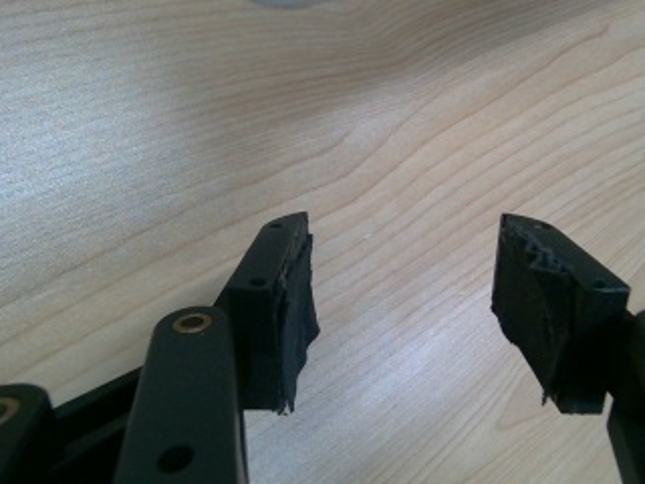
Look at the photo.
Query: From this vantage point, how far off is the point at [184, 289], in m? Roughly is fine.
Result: The depth is 0.13 m.
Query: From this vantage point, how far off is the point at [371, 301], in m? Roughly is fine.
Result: The depth is 0.15 m.
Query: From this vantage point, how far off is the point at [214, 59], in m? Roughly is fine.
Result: The depth is 0.13 m.
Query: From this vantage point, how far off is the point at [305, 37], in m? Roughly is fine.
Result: The depth is 0.14 m.
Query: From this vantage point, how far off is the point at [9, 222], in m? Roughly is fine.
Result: The depth is 0.11 m.
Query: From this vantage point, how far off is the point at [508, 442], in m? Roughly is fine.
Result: The depth is 0.17 m.
